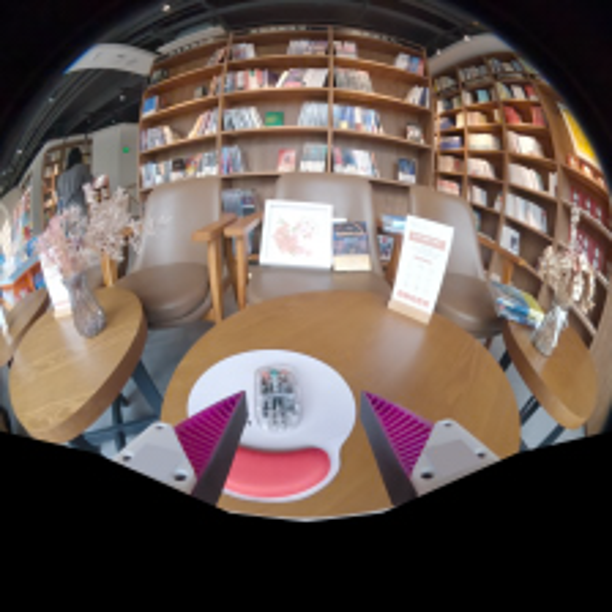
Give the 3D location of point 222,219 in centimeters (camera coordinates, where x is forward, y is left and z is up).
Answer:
(91.6, 35.0, 35.7)

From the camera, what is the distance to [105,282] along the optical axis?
0.88 meters

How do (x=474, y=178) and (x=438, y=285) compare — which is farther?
(x=474, y=178)

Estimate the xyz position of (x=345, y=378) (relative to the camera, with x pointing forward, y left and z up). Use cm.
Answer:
(36.0, -6.2, -11.5)

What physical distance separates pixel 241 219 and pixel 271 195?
4.235 ft

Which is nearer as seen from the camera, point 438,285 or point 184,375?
point 184,375

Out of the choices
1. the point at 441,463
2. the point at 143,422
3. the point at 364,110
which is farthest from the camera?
the point at 364,110

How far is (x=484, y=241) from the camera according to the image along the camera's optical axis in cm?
105.1

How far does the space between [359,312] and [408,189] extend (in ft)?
6.69

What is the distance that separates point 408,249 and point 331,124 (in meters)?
1.61

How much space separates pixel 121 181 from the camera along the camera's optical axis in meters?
3.48

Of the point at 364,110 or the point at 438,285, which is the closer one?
the point at 438,285

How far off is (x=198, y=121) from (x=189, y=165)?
1.432 feet

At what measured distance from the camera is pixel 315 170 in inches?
66.06

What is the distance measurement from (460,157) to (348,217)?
3006 mm

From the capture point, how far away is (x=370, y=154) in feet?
5.22

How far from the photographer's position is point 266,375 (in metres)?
0.33

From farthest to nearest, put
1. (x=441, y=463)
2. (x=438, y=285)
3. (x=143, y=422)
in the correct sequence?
(x=143, y=422), (x=438, y=285), (x=441, y=463)

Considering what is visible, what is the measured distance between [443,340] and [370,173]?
5.541 feet

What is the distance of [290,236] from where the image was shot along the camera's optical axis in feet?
3.26

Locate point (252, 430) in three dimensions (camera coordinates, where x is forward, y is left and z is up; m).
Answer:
(0.269, 0.068, -0.159)

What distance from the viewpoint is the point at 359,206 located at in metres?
1.02

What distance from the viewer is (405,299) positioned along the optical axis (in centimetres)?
52.7
